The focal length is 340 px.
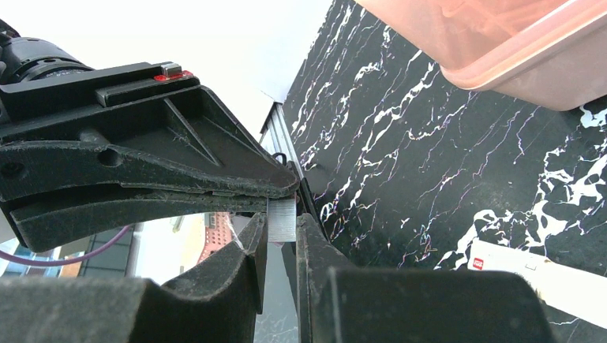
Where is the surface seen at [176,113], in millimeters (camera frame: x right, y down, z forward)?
(-62, -28, 166)

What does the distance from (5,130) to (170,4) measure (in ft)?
2.085

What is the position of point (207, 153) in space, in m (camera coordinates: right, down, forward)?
(-0.044, -0.008, 0.158)

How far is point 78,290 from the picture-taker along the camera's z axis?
0.106 feet

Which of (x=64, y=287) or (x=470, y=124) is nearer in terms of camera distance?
(x=64, y=287)

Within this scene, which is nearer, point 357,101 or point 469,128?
point 469,128

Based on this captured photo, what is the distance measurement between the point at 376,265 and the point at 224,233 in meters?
0.608

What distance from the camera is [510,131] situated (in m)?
0.304

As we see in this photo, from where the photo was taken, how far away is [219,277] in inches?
3.01

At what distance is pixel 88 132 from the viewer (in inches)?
5.76

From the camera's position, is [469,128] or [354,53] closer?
[469,128]

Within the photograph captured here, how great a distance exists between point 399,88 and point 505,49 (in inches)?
10.47

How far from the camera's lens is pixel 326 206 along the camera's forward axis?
548 mm

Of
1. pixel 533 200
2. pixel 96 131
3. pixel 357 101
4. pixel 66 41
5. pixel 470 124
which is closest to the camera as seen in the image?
pixel 96 131

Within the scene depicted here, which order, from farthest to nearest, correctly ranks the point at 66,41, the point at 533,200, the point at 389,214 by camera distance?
1. the point at 66,41
2. the point at 389,214
3. the point at 533,200

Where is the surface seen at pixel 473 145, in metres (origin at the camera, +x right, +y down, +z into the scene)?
(0.165, -0.025, 0.334)

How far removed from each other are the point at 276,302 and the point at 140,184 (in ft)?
1.732

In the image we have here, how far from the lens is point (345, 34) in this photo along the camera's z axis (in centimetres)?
62.6

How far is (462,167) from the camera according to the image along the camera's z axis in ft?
1.109

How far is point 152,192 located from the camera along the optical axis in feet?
0.515

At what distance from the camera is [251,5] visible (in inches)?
27.45

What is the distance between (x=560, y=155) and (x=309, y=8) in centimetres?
59.6

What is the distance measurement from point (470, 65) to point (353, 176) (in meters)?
0.300
